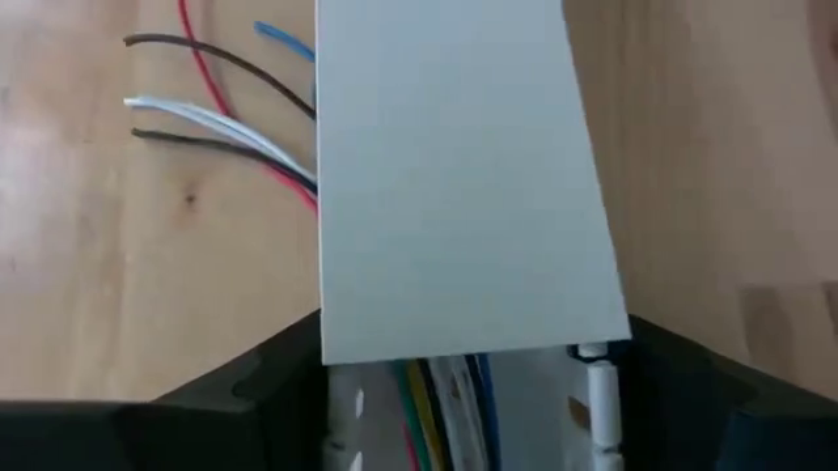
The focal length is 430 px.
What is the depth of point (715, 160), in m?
0.130
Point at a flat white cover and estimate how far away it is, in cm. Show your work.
Position in the image: (451, 183)
Endpoints: (318, 184), (597, 176)
Size in pixels = √((597 − 318)² + (184 − 176)²) = 279 px
Real size ≈ 5.3 cm
Distance from the camera = focal length × real size ÷ size in pixels = 430 × 5.3 ÷ 279 = 8.2 cm
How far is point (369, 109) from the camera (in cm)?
8.5
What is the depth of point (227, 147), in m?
0.136
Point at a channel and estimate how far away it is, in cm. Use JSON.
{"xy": [439, 406], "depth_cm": 10.4}
